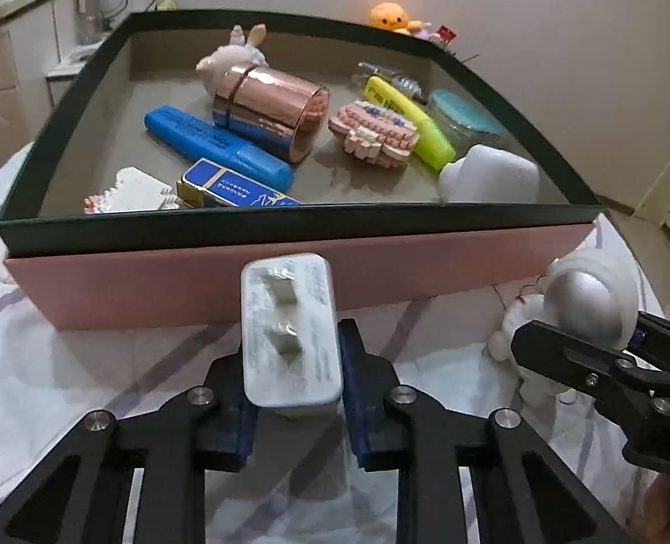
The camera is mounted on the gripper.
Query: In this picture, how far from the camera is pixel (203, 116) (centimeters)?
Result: 19.5
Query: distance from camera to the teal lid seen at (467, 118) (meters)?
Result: 0.210
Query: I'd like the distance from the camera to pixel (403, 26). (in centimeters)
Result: 92.2
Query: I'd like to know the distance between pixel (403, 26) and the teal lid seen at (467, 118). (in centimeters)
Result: 100.8
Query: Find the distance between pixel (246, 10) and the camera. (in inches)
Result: 8.2
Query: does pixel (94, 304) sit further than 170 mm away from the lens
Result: No.
